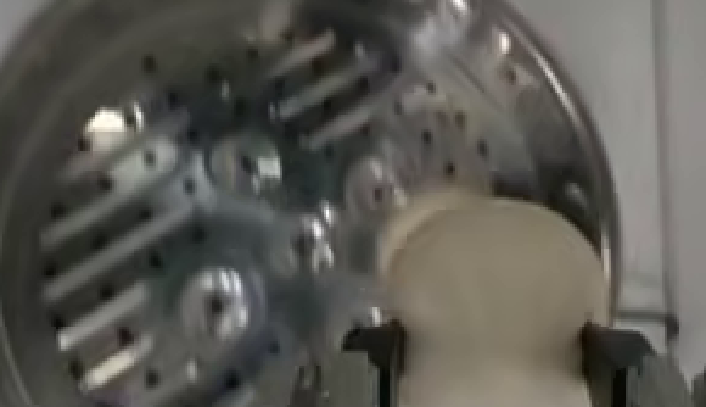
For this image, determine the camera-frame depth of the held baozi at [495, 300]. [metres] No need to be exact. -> Maybe 0.23 m.
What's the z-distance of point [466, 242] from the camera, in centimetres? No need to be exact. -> The depth is 23 cm.
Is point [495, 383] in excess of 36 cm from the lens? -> nope
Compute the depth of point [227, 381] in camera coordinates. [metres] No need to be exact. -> Maybe 0.41 m.
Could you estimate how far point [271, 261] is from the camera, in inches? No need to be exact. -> Maybe 17 in.
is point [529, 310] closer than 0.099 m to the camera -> nope
